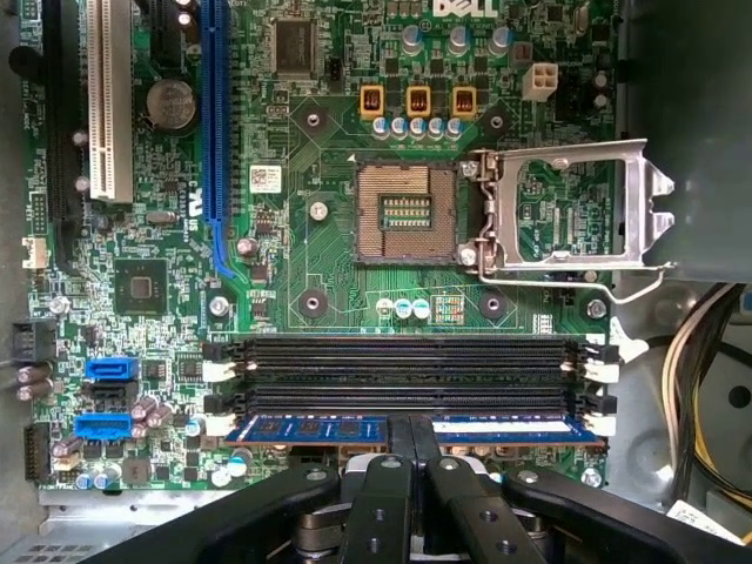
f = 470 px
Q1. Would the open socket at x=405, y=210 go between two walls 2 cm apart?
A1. No.

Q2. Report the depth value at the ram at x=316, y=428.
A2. Approx. 17.6 cm.

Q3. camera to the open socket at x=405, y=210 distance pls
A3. Approx. 19.1 cm.

